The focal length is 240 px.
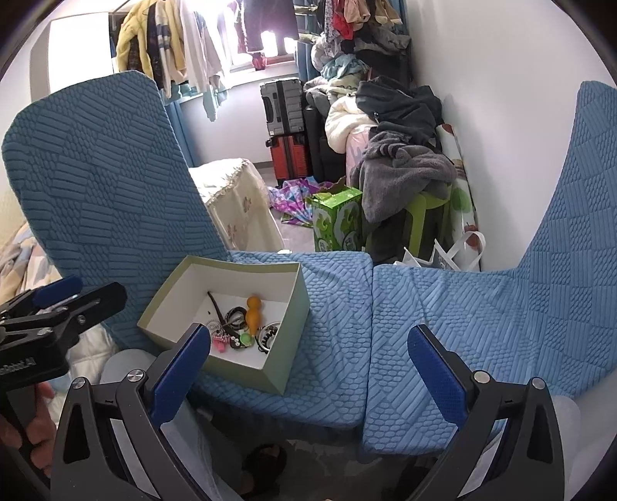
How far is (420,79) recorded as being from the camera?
0.977 meters

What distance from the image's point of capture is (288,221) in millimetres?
1406

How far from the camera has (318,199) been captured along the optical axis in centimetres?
85.9

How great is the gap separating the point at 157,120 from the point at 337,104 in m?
1.060

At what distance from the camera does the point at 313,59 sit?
4.002ft

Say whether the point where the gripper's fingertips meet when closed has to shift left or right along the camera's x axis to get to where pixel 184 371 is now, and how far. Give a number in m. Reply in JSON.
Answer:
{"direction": "left", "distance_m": 0.052}

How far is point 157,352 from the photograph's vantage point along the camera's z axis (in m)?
0.335

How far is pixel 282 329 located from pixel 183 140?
2.422 meters

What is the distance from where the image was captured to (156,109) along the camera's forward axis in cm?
32.9

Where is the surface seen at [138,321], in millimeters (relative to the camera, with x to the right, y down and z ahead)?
(-283, 108, 316)

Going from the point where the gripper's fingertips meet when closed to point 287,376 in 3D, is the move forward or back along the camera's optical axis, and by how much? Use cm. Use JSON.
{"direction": "forward", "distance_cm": 19.4}

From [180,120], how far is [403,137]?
84.79 inches

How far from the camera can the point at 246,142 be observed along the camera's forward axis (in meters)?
2.111

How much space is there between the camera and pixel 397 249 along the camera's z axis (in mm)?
1055

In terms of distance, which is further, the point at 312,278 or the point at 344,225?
the point at 344,225

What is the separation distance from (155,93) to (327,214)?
0.678 m

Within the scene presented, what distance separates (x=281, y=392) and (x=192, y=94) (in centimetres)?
217.0

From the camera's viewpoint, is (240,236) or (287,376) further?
(240,236)

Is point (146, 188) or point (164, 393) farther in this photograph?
point (146, 188)

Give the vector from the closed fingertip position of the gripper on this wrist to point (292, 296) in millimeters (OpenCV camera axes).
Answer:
(-20, 16, 187)

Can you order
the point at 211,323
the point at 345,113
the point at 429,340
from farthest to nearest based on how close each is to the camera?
1. the point at 345,113
2. the point at 211,323
3. the point at 429,340

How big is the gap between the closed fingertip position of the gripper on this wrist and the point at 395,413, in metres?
0.256

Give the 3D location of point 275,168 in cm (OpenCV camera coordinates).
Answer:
(-22.8, -64.8, 163.3)

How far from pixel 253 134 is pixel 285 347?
224.8 cm

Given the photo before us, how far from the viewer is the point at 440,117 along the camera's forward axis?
86.2 centimetres

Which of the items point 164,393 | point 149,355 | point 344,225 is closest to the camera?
point 164,393

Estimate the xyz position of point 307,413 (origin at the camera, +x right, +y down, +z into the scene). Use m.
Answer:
(0.001, 0.221, 0.284)
